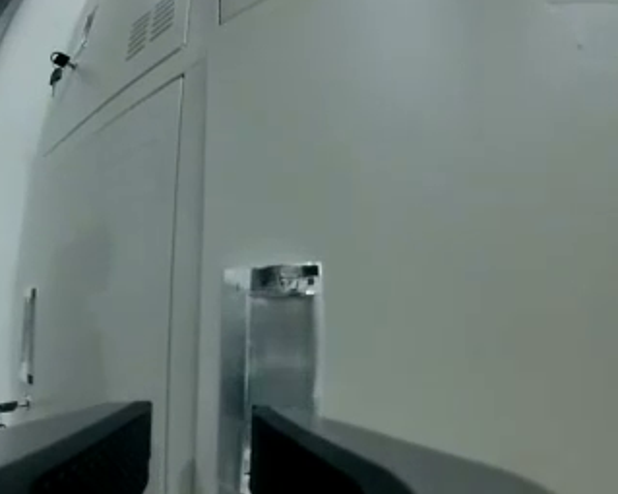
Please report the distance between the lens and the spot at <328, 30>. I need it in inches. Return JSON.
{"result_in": 5.6}
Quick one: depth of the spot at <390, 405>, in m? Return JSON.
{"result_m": 0.103}
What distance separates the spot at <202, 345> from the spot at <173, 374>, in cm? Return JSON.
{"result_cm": 2.8}
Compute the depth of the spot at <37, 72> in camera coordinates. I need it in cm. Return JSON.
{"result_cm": 29.1}
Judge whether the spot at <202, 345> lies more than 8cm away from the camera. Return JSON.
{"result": true}
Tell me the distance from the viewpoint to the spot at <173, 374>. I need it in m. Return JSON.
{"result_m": 0.137}
